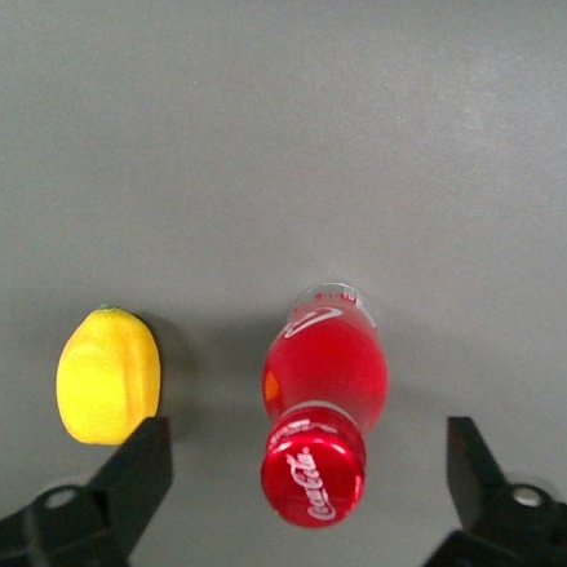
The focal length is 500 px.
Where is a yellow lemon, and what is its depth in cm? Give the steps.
Pixel: (109, 382)
Edges: (108, 308), (108, 443)
Size in pixels = 443 - 308 = 135 px
Actual size ~ 7.4 cm
Distance from the camera = focal length * actual size / size in pixels = 500 * 7.4 / 135 = 27.4 cm
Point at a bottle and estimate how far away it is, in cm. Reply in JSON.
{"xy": [326, 372], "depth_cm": 16.2}
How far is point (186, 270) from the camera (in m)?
0.298
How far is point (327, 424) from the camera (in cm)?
12.4
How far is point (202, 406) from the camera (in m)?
0.305
